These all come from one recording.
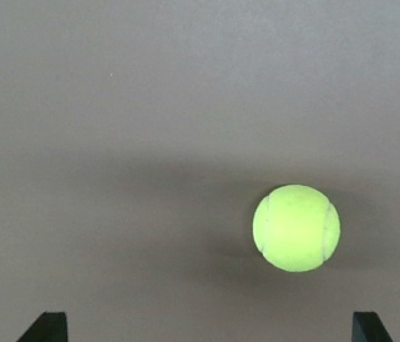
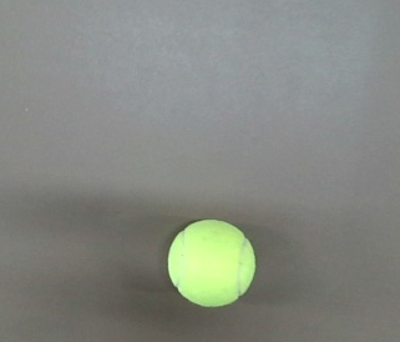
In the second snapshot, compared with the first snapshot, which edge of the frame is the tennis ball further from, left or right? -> Right
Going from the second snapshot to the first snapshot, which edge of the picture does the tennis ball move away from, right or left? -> Left
